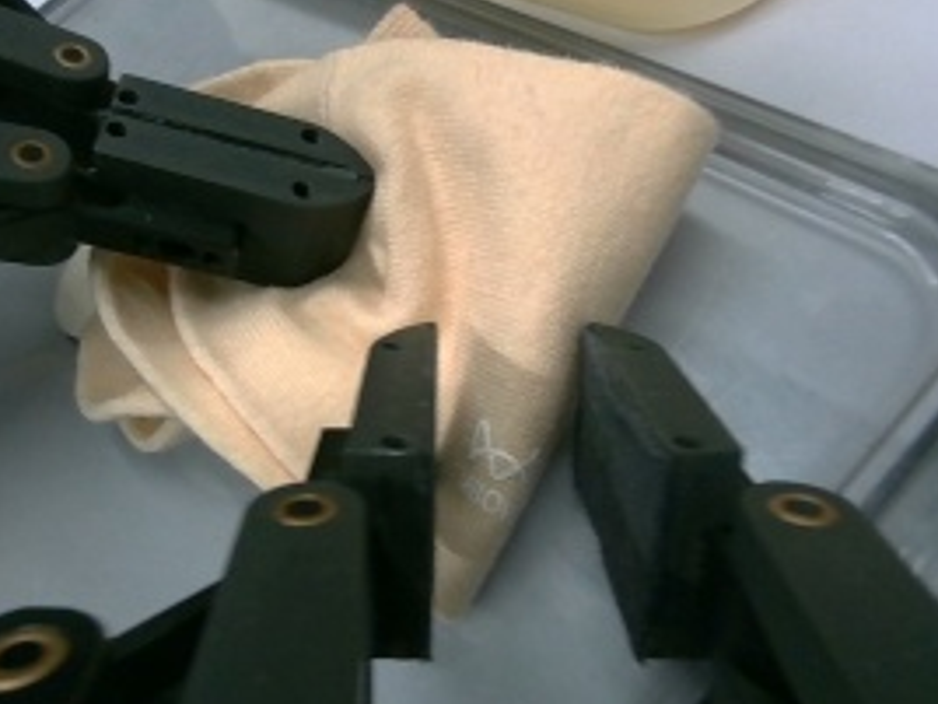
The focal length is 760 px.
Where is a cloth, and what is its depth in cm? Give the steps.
Pixel: (533, 152)
Edges: (249, 475), (482, 48)
Apparent size = √((482 - 249)² + (475 - 48)²) = 486 px
True size ≈ 6.5 cm
Depth = focal length × true size / apparent size = 760 × 6.5 / 486 = 10.2 cm
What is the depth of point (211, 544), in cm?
12.9
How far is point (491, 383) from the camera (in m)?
0.092
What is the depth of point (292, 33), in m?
0.206
